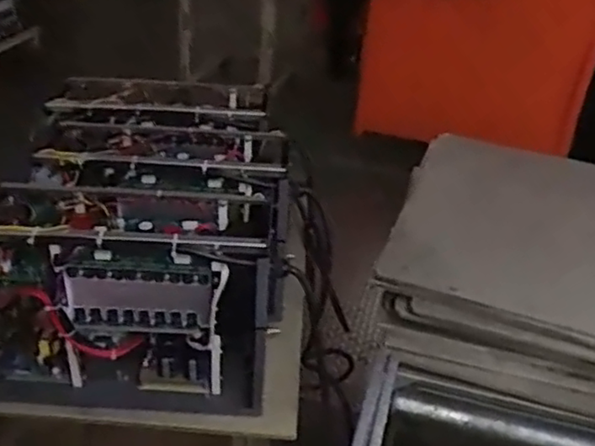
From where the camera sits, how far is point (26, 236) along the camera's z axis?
89.6 cm

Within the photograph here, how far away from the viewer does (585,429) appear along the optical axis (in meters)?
1.109

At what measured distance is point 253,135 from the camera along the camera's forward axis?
119.7 centimetres

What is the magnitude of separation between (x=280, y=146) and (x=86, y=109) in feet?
1.223

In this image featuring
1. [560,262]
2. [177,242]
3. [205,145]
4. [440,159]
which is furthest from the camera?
[440,159]

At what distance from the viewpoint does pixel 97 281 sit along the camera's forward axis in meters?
0.949

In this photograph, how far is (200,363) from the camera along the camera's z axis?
105.8 cm

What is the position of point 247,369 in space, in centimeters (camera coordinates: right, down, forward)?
(-7.9, 22.9, 104.1)

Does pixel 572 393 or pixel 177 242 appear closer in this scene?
pixel 177 242

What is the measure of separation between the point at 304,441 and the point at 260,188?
1052 mm

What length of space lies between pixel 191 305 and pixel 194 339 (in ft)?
0.260

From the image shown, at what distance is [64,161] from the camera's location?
3.532 ft

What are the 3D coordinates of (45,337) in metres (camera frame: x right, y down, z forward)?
(-0.403, 0.184, 1.056)

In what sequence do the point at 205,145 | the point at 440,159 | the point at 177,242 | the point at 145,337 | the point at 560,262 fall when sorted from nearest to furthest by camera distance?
the point at 177,242, the point at 145,337, the point at 205,145, the point at 560,262, the point at 440,159

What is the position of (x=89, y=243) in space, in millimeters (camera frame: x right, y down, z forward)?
(-285, 28, 906)

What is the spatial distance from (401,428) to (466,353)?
0.884 m

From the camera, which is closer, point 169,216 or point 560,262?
point 169,216

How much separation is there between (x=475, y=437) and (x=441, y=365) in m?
0.802

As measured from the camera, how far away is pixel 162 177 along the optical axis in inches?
43.64

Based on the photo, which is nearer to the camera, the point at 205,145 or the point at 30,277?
the point at 30,277

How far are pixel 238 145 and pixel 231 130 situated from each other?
0.105 ft

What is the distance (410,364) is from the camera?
1.161 metres

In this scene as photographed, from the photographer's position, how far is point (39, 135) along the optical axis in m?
1.186
